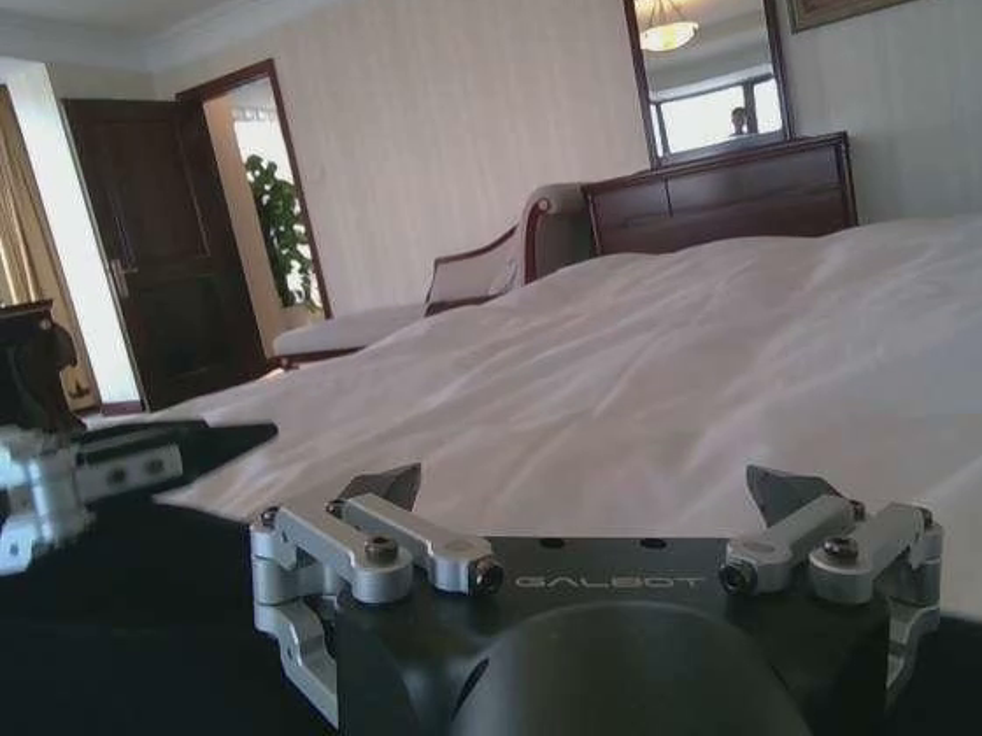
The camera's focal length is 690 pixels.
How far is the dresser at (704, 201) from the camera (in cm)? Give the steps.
Real span ≈ 112.5 cm
Edge pixels: (591, 217), (852, 181)
Span in the image = √((852 − 591)² + (217 − 181)²) = 263 px
Distance = focal length × real span ÷ span in the image = 690 × 112.5 ÷ 263 = 295.2 cm
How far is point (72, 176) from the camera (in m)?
3.989
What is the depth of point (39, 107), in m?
3.977
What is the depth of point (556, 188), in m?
3.086
